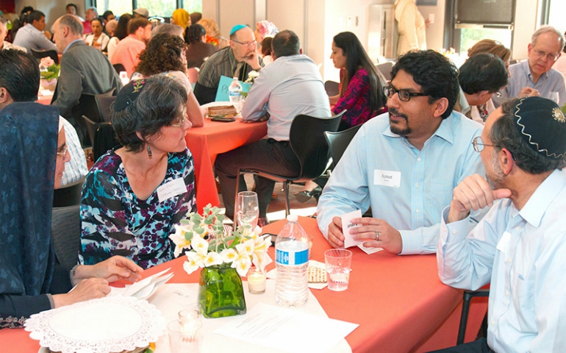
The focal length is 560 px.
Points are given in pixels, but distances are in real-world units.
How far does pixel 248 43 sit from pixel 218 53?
0.46m

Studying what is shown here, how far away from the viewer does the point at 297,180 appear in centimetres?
421

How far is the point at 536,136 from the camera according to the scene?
5.02 feet

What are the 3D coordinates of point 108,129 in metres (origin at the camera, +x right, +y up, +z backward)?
(-1.13, 0.31, -3.62)

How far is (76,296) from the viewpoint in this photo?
1.52 metres

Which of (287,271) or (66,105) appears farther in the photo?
(66,105)

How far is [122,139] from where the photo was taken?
2.26m

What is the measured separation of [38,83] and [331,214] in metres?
2.00

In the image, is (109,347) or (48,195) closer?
(109,347)

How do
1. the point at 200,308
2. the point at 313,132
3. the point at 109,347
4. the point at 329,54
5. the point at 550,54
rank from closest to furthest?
the point at 109,347, the point at 200,308, the point at 313,132, the point at 550,54, the point at 329,54

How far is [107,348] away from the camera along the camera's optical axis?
121cm

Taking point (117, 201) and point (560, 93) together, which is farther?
point (560, 93)

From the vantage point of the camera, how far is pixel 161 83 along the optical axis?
2.30 meters

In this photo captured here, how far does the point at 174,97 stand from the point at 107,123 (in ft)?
5.13

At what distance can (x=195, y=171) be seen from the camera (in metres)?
3.95

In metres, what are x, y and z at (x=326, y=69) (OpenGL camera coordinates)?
(0.75, 1.82, -9.53)

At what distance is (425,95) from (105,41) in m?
9.19

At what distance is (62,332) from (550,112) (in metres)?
1.36

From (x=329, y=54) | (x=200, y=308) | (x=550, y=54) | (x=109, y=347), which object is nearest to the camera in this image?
(x=109, y=347)

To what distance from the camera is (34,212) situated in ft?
5.11

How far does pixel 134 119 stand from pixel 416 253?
3.97 feet

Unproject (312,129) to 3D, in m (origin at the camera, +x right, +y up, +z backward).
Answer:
(0.21, 0.33, -3.91)

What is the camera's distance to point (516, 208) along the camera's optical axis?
1662 mm
